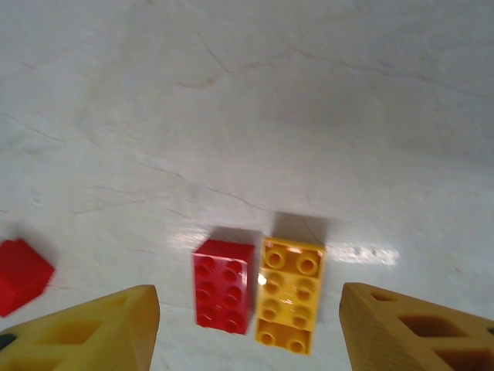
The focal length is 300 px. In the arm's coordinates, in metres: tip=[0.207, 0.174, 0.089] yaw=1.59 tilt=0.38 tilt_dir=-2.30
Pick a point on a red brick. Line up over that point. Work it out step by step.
Red brick: at (224, 284)
Going straight down, the gripper lands at: (287, 221)
Error right in the image ≈ -0.032 m
Error up in the image ≈ -0.033 m
Image right, in the arm's axes = (cos(yaw), sin(yaw)) = (cos(1.59), sin(1.59)) = (-0.019, 1.000)
Image up, in the arm's axes = (-sin(yaw), cos(yaw)) = (-1.000, -0.019)
Move = error right × image right + error up × image up = -0.032 × (-0.019, 1.000) + (-0.033) × (-1.000, -0.019) = (0.034, -0.031) m
Goal = tip + move = (0.207, 0.174) + (0.034, -0.031) = (0.241, 0.143) m
Distance to move = √(0.034² + (-0.031)²) = 0.046 m
Lined up already (within 0.02 m)? 0.046 ≥ 0.02, so no
